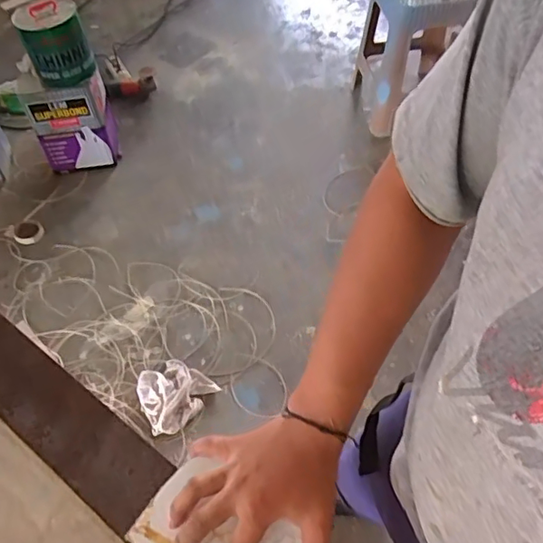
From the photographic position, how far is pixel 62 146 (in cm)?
188.2

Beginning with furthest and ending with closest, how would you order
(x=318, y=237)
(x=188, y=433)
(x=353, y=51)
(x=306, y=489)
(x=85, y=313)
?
(x=353, y=51), (x=318, y=237), (x=85, y=313), (x=188, y=433), (x=306, y=489)

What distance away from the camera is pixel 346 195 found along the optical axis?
6.138ft

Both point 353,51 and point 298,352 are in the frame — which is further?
point 353,51

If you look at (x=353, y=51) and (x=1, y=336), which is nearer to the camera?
(x=1, y=336)

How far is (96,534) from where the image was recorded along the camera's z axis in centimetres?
48.4

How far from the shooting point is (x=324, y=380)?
0.44 metres

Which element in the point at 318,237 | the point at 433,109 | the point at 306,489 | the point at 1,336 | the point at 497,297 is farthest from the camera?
the point at 318,237

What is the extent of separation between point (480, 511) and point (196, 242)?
4.822 feet

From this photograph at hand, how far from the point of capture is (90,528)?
1.601 ft

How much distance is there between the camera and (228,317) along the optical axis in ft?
5.22

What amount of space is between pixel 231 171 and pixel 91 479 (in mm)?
1554

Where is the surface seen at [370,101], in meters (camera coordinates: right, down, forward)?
(0.403, -0.689, 2.195)

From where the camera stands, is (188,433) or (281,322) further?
(281,322)

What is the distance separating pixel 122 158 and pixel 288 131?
632 mm

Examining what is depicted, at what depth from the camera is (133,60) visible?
2387 millimetres

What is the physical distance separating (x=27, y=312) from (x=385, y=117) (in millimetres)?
1375

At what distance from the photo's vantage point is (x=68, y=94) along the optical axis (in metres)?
1.75

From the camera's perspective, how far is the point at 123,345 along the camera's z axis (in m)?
1.52

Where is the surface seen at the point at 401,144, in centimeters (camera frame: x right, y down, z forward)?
(9.4, -9.2, 39.2)

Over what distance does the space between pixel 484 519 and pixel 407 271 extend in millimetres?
189

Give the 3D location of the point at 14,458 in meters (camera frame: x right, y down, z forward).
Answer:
(-0.254, 0.185, 0.534)

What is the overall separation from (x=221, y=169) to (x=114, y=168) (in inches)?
15.73
